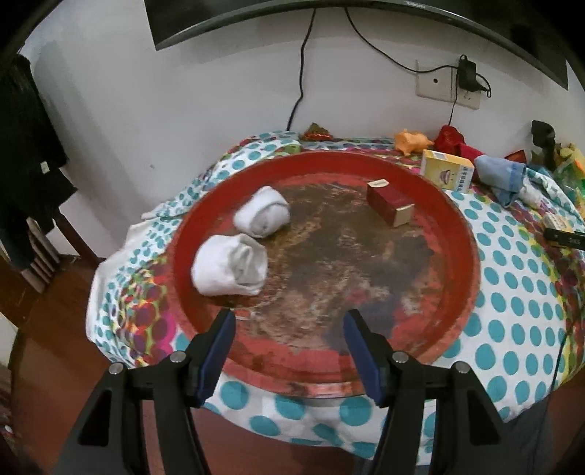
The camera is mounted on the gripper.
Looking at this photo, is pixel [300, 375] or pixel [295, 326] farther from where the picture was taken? That's pixel [295, 326].
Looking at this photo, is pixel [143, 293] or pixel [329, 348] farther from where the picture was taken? That's pixel [143, 293].
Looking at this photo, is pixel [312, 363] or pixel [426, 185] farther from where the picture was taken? That's pixel [426, 185].
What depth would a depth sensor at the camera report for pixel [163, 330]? Pixel [163, 330] sits about 19.6 centimeters away.
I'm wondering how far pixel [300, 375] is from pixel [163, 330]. I'd say 14.5 centimeters.
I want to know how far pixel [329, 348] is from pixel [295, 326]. Approximately 3.6 centimeters.
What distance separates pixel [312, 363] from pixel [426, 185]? My estimate is 25.2 centimeters.
